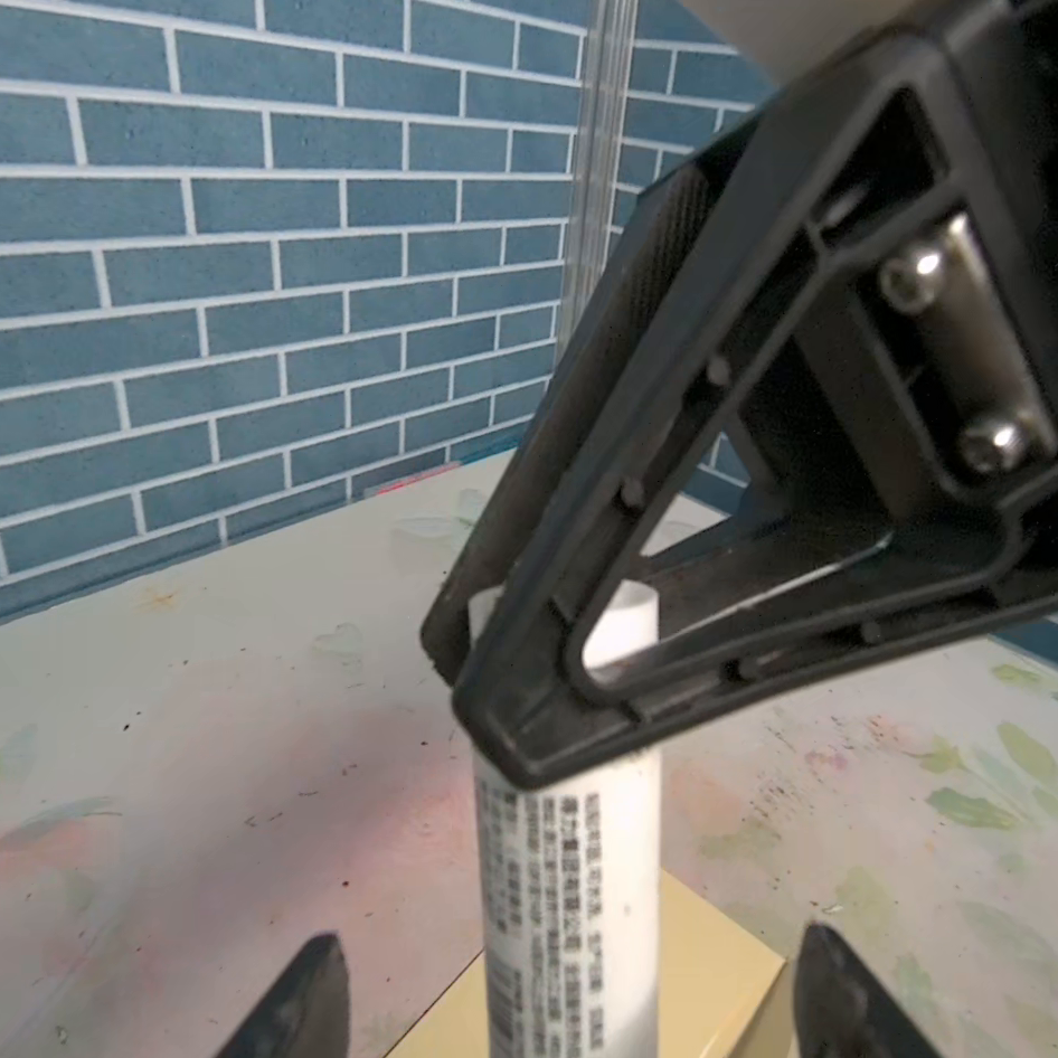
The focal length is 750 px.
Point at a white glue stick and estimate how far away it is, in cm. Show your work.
Pixel: (567, 838)
Opposite edges: (486, 946), (658, 940)
Span in the image = sqrt((658 - 486)^2 + (946 - 940)^2) = 172 px
Real span: about 2.3 cm
Distance from the camera = focal length * real span / span in the image = 750 * 2.3 / 172 = 10.0 cm
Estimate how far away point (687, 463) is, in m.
0.08
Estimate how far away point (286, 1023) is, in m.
0.08
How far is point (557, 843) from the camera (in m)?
0.09
